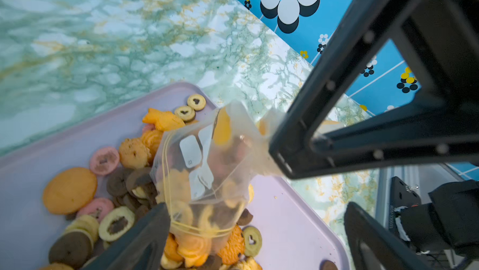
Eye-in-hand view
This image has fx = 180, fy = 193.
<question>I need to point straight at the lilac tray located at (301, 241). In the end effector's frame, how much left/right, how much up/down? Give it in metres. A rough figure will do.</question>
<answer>0.07 metres to the right / 0.19 metres down</answer>
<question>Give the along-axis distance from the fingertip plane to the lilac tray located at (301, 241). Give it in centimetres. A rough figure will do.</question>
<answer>~9 centimetres</answer>
